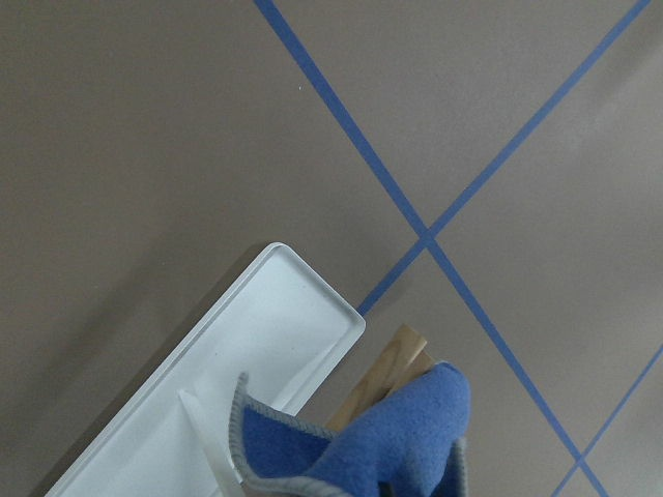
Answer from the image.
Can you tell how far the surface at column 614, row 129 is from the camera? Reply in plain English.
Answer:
The z-distance from the camera to the surface at column 614, row 129 is 47.4 cm.
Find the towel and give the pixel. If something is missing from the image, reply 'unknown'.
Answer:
column 383, row 445
